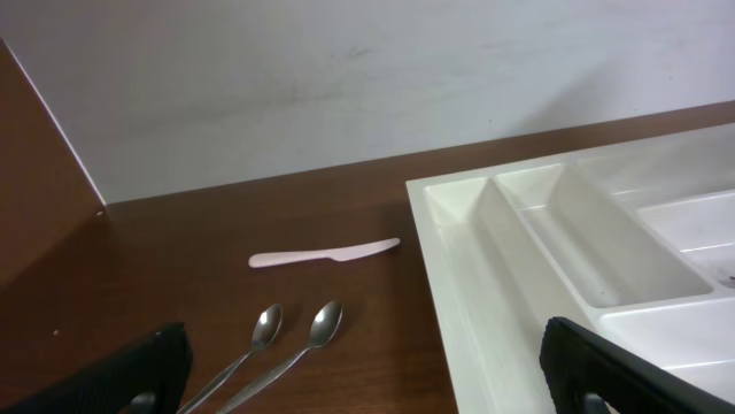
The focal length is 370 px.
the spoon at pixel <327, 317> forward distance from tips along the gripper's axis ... 171 millimetres
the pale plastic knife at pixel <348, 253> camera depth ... 411 millimetres
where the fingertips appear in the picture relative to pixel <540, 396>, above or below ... above
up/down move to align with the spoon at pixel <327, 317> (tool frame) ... 150 millimetres down
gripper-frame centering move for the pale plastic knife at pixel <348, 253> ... 22 millimetres left; 153 millimetres down
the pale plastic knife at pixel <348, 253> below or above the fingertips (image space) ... above
